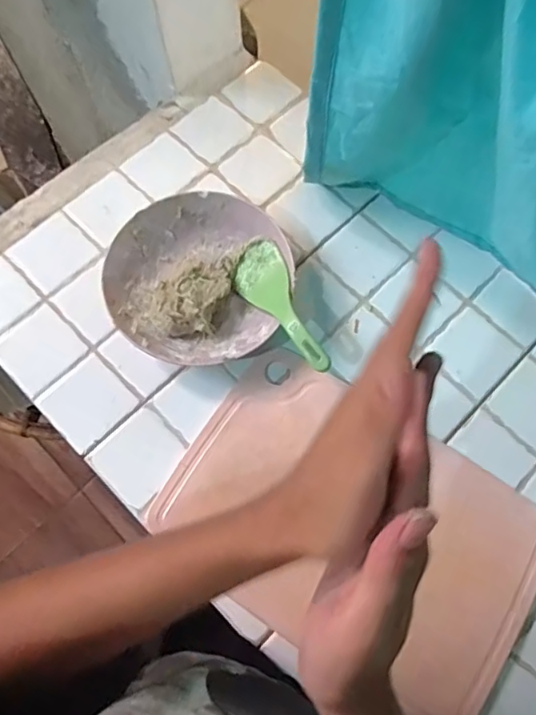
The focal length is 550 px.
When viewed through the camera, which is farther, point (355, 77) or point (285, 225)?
point (285, 225)

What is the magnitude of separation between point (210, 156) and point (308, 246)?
17.3 centimetres

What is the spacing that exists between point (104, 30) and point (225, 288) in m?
0.43

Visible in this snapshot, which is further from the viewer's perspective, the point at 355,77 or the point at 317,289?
the point at 317,289

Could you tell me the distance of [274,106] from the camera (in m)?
0.69

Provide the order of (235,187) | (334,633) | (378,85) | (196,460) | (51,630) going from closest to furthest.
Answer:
(334,633)
(51,630)
(378,85)
(196,460)
(235,187)

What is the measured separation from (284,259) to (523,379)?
0.944ft

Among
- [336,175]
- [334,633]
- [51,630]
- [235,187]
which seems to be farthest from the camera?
[235,187]

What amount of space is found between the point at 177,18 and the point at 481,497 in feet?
2.03

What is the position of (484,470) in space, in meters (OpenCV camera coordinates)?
(0.218, 0.114, 0.546)

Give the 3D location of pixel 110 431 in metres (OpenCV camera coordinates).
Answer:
(-0.163, 0.077, 0.575)

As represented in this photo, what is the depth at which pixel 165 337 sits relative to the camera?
1.925ft

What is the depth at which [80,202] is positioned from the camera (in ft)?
2.17

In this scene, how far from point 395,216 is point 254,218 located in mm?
171

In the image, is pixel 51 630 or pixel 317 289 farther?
pixel 317 289

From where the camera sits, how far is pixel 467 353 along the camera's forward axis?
1.958 ft

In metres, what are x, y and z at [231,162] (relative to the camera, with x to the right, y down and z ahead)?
(-0.045, -0.239, 0.682)

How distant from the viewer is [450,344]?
23.59 inches

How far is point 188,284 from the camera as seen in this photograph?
587 mm

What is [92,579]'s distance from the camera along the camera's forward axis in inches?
12.04

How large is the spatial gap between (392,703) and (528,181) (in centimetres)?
33.7

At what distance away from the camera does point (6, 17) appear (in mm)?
1097

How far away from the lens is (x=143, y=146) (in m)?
0.69
